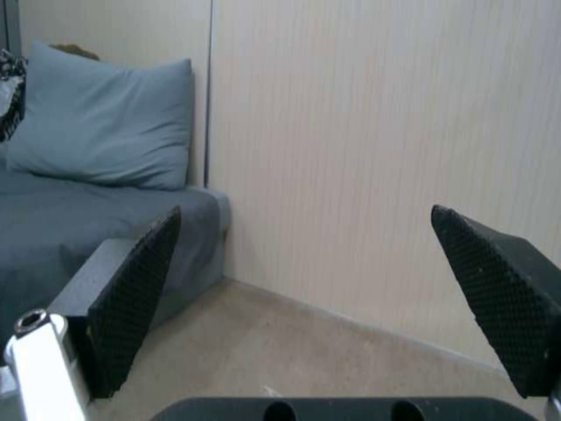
Distance of the spot at 452,64 from the lens?
88.4 centimeters
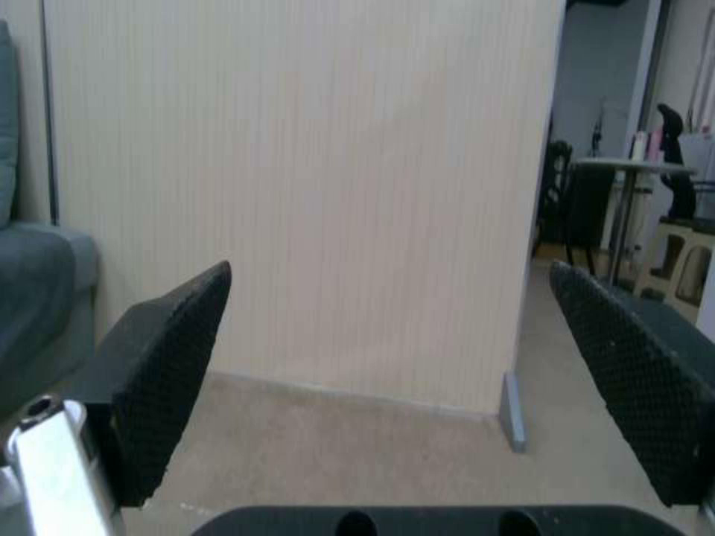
Distance of the spot at 612,135 from the lens?
387.0 centimeters
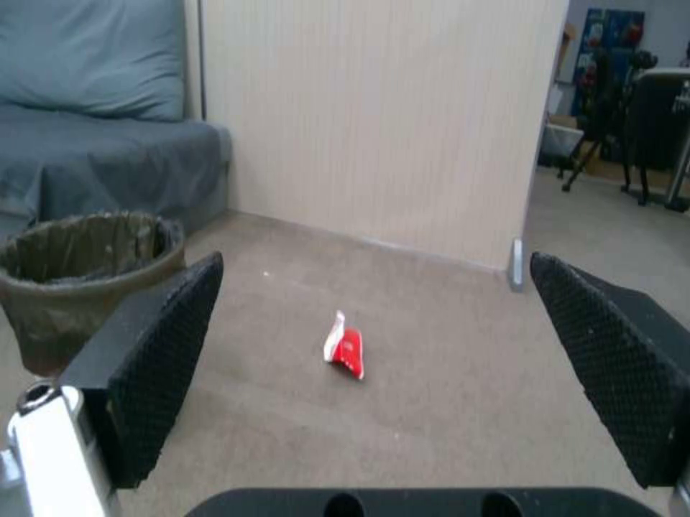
Distance of the spot at 354,273 from the lens?
124.5 centimeters
